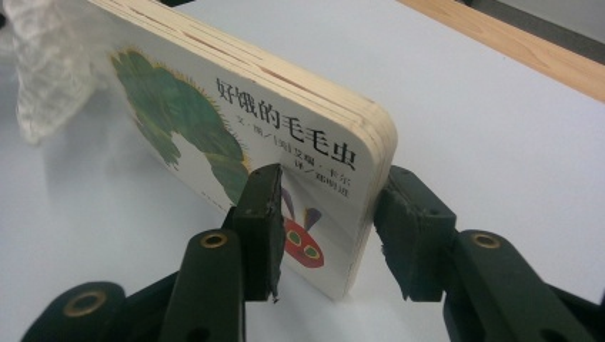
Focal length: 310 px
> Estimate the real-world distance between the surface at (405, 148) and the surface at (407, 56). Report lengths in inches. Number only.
5.0
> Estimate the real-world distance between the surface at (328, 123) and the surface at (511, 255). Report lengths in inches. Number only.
1.9
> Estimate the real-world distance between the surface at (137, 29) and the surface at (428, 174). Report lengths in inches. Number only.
7.5
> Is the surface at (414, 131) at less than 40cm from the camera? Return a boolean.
true
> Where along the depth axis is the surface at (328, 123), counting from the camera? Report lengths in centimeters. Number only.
7.2
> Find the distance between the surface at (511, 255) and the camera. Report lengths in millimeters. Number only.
64
